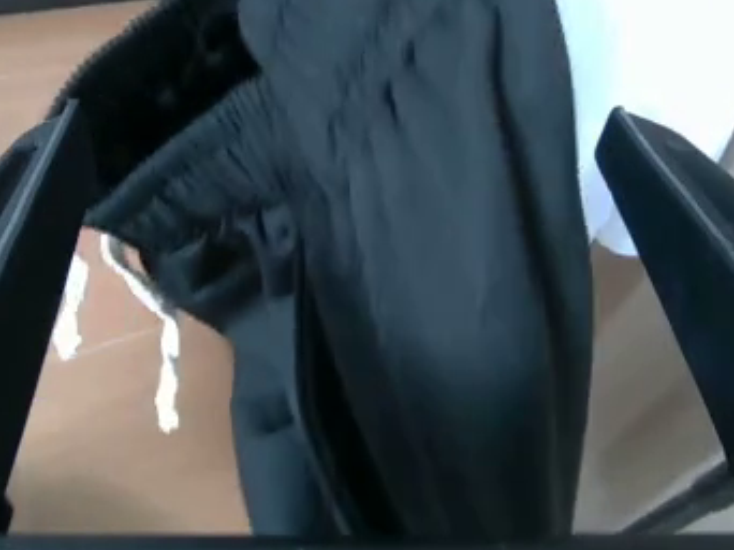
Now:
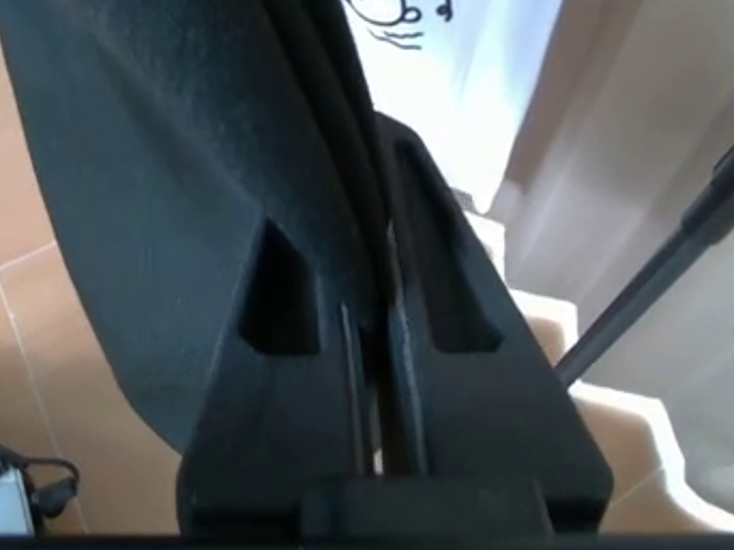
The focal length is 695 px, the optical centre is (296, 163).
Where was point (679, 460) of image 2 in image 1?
out of view
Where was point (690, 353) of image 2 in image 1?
out of view
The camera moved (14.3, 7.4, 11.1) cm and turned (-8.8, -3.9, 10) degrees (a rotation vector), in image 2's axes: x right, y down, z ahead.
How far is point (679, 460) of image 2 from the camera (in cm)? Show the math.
Same point in image 1: out of view, so can't triangulate
Estimated depth ≈ 102.8 cm
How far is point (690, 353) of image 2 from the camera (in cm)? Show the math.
Same point in image 1: out of view, so can't triangulate
Estimated depth ≈ 92.1 cm
